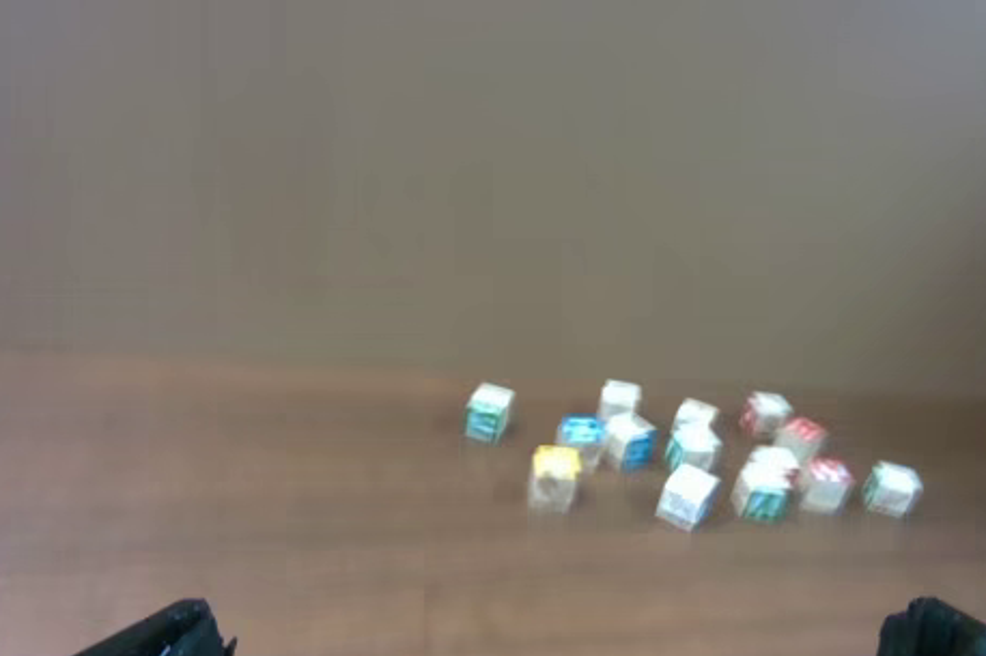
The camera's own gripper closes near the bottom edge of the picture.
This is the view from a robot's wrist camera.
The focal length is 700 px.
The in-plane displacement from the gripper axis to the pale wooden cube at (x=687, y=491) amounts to 0.091 metres to the right and 0.222 metres down.
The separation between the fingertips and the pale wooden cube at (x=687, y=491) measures 0.431 metres.
